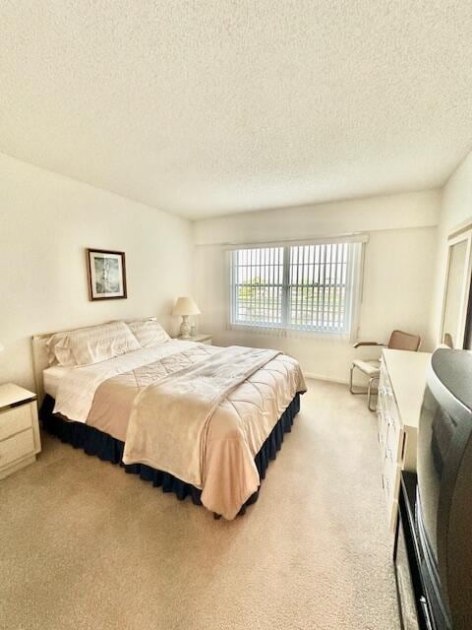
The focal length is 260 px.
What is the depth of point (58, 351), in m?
2.582
